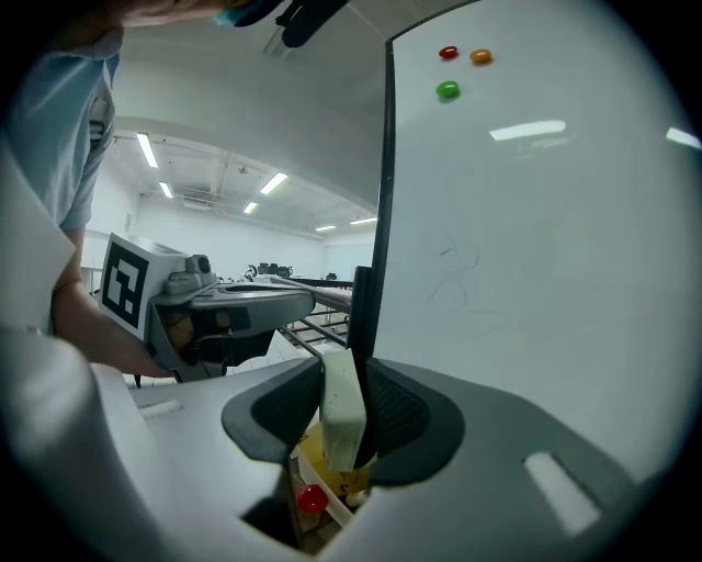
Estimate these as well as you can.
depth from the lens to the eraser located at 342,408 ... 8 centimeters
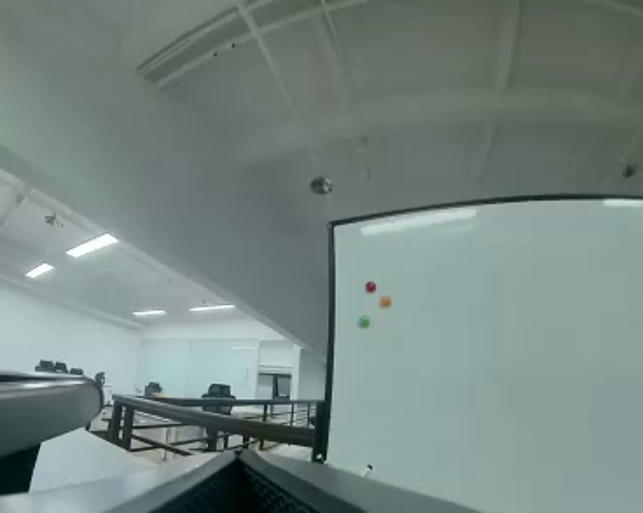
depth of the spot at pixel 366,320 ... 73 centimeters
